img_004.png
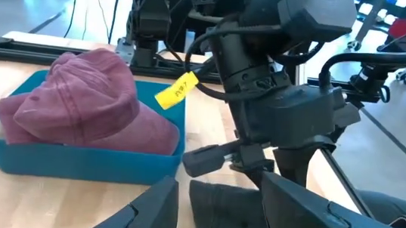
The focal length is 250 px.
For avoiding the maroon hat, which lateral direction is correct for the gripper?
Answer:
Right
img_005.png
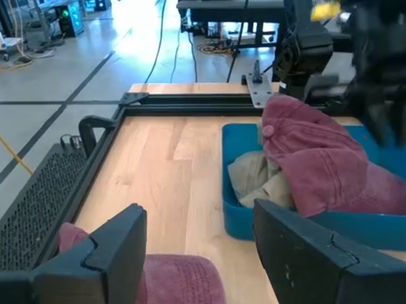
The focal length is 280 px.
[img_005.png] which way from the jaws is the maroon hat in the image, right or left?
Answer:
Right
